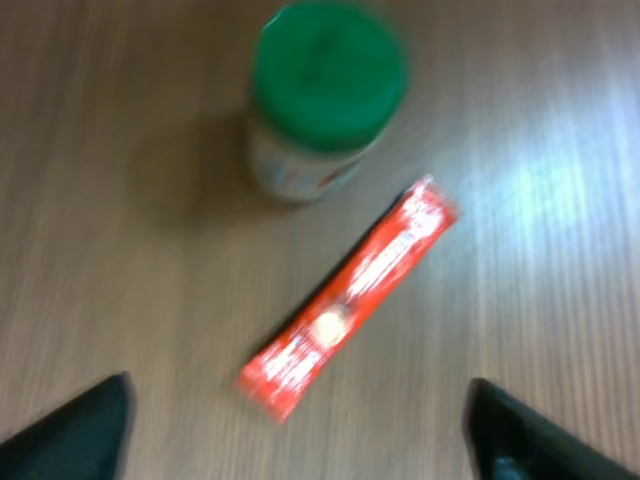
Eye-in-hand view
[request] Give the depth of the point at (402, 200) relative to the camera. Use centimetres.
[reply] approx. 25.6 cm
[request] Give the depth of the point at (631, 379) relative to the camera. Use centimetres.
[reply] approx. 26.8 cm
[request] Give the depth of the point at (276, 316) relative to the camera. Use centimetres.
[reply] approx. 23.8 cm
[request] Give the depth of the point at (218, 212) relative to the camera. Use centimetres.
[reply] approx. 24.5 cm
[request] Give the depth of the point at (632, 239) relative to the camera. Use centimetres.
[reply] approx. 29.1 cm
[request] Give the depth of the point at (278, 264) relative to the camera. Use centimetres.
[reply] approx. 24.5 cm
